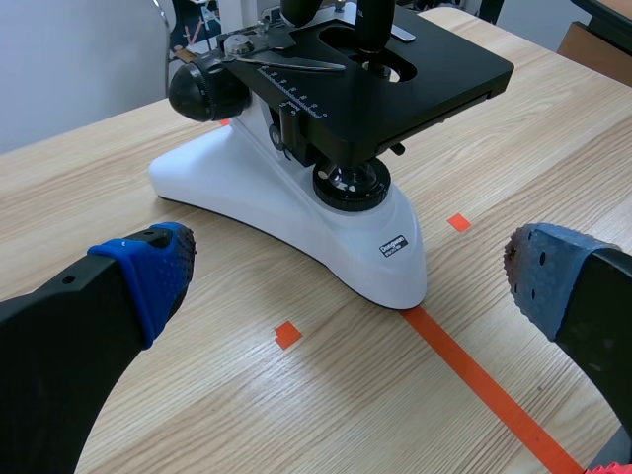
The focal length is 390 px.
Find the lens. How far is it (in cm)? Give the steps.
Position in the image: (374, 24)
Edges: (356, 23), (391, 26)
Apparent size = √((391 − 356)² + (26 − 23)²) = 35 px
Real size ≈ 2.1 cm
Distance from the camera = focal length × real size ÷ apparent size = 390 × 2.1 ÷ 35 = 23.4 cm
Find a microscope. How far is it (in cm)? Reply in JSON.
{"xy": [297, 202], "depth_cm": 33.4}
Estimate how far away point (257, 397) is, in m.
0.294
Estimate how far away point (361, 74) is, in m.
0.228
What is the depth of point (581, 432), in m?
0.283
